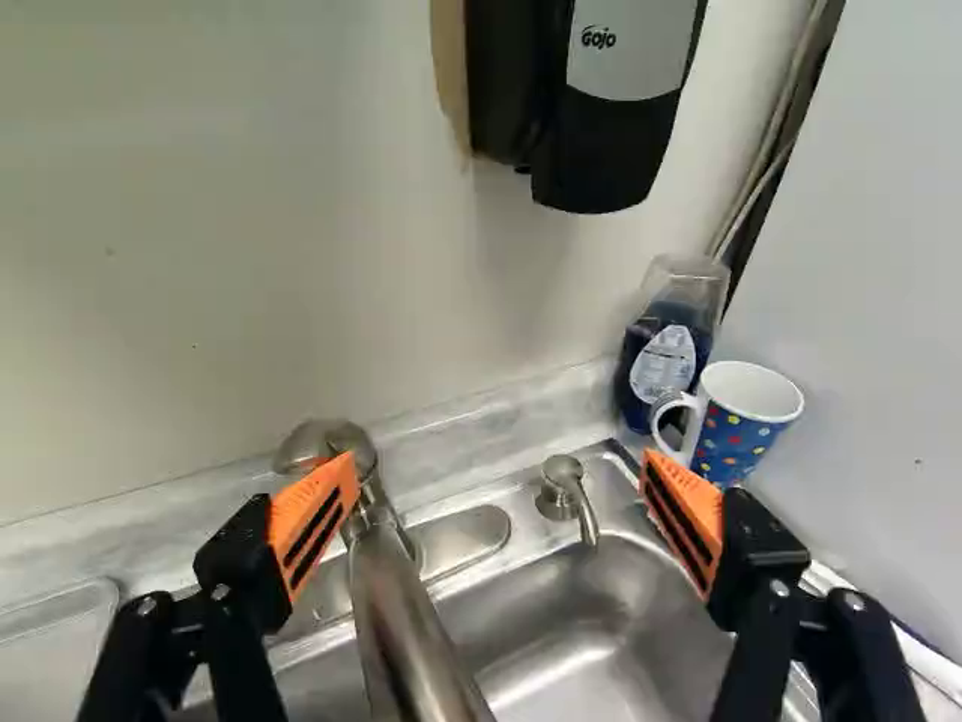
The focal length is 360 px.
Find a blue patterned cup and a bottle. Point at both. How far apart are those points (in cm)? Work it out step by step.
Blue patterned cup: pixel (746, 402), depth ≈ 34.4 cm
Bottle: pixel (666, 346), depth ≈ 37.6 cm
Difference in the image plane ≈ 8.3 cm
Depth difference = 37.6 − 34.4 = 3.2 cm
Total distance = √(difference in the image plane² + depth difference²) = √(8.3² + 3.2²) = 8.9 cm
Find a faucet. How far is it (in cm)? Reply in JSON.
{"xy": [415, 676], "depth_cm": 13.3}
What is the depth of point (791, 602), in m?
0.10
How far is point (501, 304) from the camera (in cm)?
36.1
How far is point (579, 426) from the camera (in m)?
0.48
